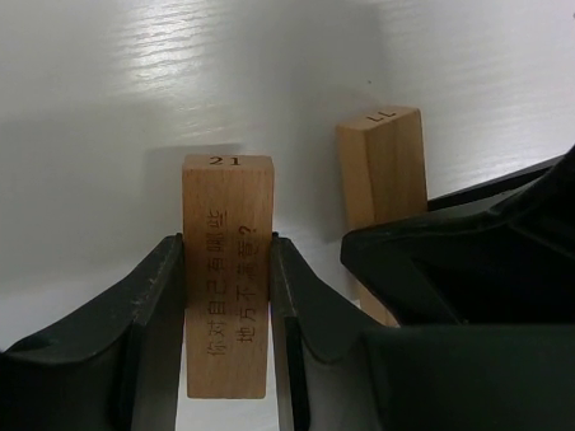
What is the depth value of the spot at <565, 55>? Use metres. approximately 0.193 metres
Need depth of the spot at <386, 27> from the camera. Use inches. approximately 6.3 inches
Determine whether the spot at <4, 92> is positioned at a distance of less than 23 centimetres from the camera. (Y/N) Y
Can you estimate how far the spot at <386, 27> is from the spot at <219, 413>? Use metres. approximately 0.149 metres
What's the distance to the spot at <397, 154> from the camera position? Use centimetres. approximately 15.7 centimetres
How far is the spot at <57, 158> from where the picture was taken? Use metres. approximately 0.136 metres
